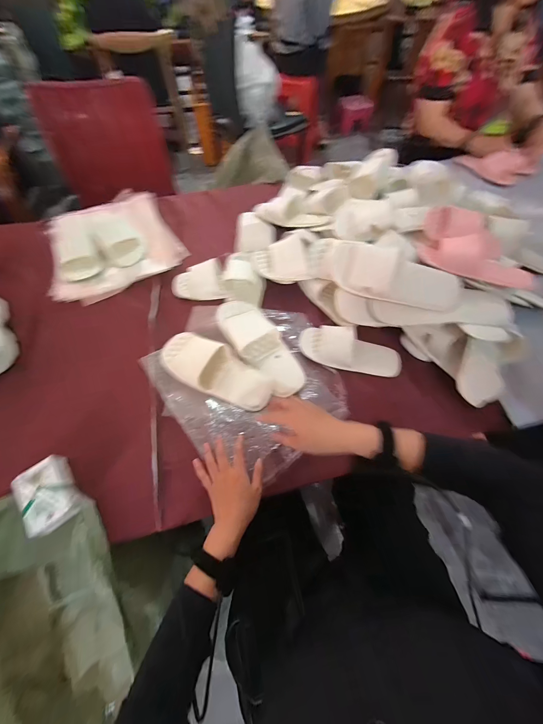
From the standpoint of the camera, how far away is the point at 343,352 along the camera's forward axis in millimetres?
589

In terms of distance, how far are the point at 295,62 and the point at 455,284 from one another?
1963 mm

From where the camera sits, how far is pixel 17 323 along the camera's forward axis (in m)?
0.657

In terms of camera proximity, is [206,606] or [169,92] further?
[169,92]

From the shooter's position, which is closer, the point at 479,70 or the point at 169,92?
the point at 479,70

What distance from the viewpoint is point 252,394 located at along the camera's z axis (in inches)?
22.46

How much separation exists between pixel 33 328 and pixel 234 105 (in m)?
1.403

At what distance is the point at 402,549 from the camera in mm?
467

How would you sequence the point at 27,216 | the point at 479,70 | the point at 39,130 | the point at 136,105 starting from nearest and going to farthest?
the point at 479,70 < the point at 27,216 < the point at 39,130 < the point at 136,105

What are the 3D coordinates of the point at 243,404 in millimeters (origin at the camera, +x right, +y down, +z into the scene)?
(-59, 90, 566)

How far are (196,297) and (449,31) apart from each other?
1.143 m

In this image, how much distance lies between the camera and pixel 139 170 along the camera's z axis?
180.4cm

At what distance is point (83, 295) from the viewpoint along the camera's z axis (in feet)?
2.277

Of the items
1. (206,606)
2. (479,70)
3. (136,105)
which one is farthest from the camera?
(136,105)

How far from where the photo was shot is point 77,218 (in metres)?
0.774

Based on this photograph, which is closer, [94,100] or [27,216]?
[27,216]

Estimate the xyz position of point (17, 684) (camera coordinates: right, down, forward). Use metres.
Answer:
(-0.507, 0.644, 0.532)

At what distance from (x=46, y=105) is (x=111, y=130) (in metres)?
0.319

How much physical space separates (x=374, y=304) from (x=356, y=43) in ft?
6.493

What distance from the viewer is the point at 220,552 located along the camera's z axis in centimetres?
38.5

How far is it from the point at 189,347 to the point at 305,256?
1.164 feet

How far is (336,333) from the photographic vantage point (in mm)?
595

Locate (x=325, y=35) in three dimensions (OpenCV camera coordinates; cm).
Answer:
(30.2, -182.0, 148.5)
